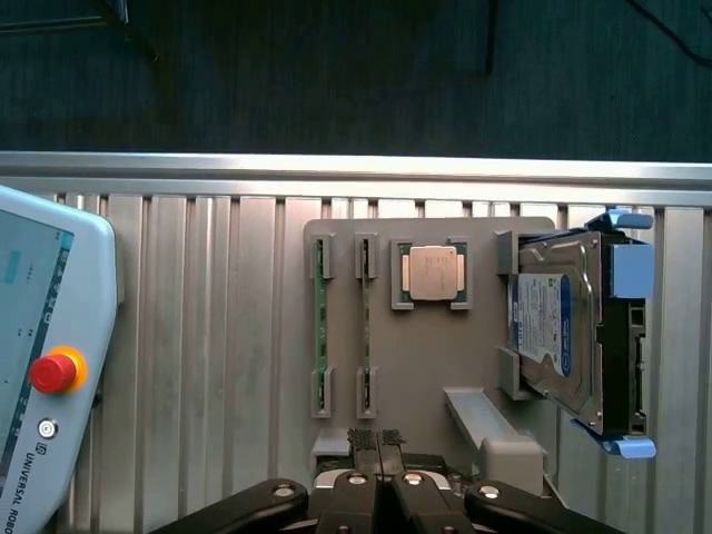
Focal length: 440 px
Prompt: If this photo were flipped horizontally, which side would the hard drive @ x=580, y=289 be on, right or left?
Response: Left

Prompt: If this picture were rotated 180 degrees, would the hard drive @ x=580, y=289 end up to the left or right of the square silver processor @ x=431, y=272?
Response: Left

Prompt: If your eyes travel up the frame, which of the hard drive @ x=580, y=289 or the red stop button @ x=52, y=372 is the final one they meet?
Response: The hard drive

Prompt: Seen from the camera, which direction should I sweep my arm to get from the square silver processor @ x=431, y=272 over to the red stop button @ x=52, y=372: right or left?
Response: Left

Prompt: Which wording, farther from or closer to, turns 'the hard drive @ x=580, y=289 is ___ the lens than the square silver processor @ x=431, y=272' into a correct statement?
Response: Closer to

